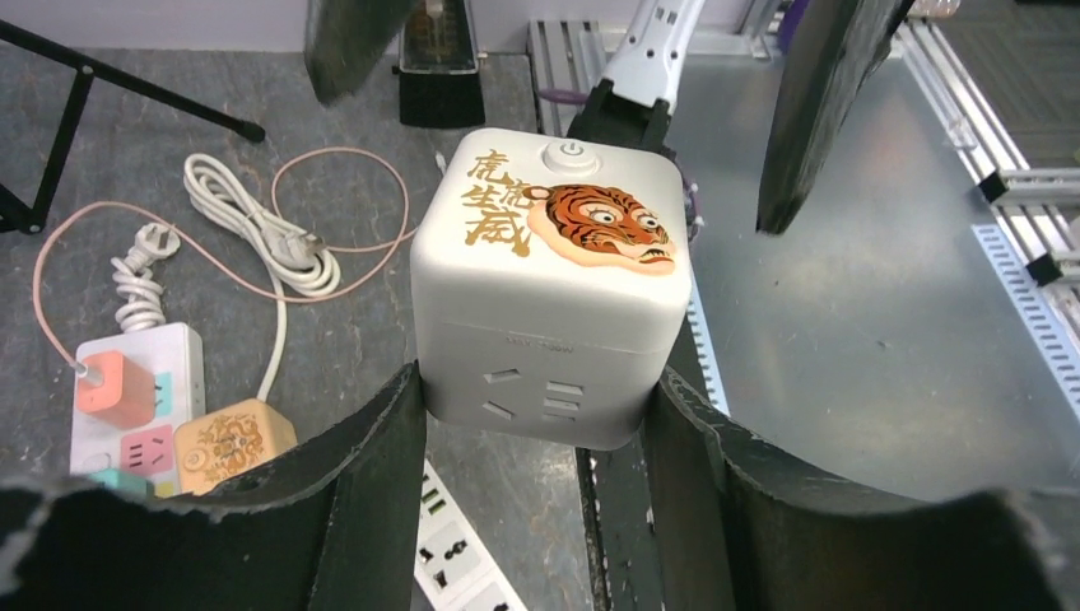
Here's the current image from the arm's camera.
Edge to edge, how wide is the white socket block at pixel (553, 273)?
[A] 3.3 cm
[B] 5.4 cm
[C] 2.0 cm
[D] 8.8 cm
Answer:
[B]
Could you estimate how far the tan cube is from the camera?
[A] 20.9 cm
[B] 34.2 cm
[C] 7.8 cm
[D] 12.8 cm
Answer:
[B]
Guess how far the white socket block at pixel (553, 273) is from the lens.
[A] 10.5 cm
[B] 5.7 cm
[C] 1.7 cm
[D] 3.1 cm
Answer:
[A]
